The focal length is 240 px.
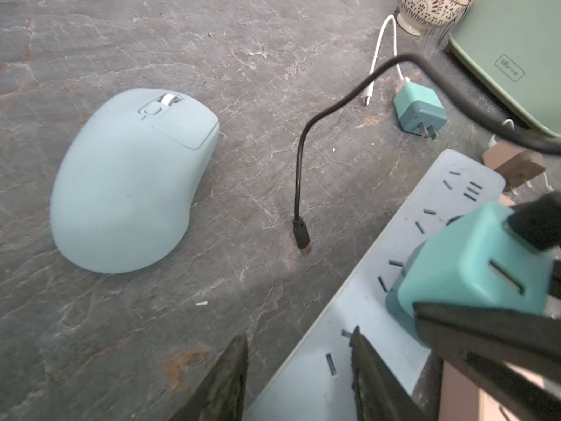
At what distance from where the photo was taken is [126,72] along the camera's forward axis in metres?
0.183

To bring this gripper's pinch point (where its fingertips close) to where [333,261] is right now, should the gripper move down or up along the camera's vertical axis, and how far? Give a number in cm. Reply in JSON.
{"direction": "up", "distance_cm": 1.9}

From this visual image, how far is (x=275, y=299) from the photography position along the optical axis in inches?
5.38

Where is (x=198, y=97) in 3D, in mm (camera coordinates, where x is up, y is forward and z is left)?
(83, 190, 63)

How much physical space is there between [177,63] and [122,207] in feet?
0.468

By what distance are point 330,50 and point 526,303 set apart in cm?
29.5

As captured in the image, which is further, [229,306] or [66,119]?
[66,119]

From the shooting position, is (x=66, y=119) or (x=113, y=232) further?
(x=66, y=119)

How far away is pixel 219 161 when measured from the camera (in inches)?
6.64

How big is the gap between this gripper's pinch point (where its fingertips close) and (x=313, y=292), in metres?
0.051

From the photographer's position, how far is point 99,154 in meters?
0.115

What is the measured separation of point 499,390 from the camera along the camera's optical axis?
0.205 feet

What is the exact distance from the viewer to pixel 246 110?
197 millimetres

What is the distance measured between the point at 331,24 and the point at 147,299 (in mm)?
355

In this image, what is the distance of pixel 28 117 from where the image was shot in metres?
0.149

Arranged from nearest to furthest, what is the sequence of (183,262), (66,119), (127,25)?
1. (183,262)
2. (66,119)
3. (127,25)

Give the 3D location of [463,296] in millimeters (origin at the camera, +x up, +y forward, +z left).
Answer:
(-24, 67, -55)

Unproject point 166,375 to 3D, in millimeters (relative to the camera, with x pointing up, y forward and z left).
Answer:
(-70, 111, 51)

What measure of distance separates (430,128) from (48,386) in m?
0.318

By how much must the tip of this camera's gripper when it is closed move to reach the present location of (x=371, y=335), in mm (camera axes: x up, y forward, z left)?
(0, 5, -32)

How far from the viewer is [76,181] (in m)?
0.113

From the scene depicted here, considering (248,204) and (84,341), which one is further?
(248,204)

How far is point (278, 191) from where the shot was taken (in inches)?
6.71

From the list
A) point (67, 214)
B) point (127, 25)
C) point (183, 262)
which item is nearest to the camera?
point (67, 214)

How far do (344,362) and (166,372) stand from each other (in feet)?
0.263

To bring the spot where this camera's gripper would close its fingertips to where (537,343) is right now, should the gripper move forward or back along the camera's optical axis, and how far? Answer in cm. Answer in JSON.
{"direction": "back", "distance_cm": 4.6}

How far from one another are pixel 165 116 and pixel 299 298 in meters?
0.122
